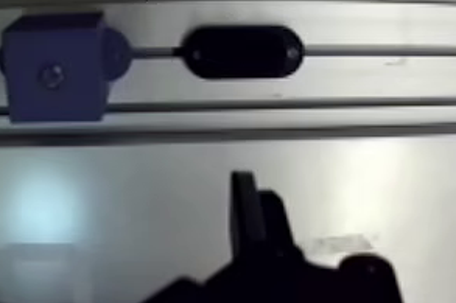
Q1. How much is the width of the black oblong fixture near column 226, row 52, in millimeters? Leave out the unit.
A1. 44

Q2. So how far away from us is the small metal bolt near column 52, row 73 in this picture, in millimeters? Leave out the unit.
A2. 449

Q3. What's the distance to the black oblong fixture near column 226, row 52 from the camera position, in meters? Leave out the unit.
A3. 0.509

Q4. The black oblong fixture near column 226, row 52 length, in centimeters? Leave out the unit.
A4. 10.9

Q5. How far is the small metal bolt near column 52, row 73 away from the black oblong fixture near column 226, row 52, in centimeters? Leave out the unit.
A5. 15.1

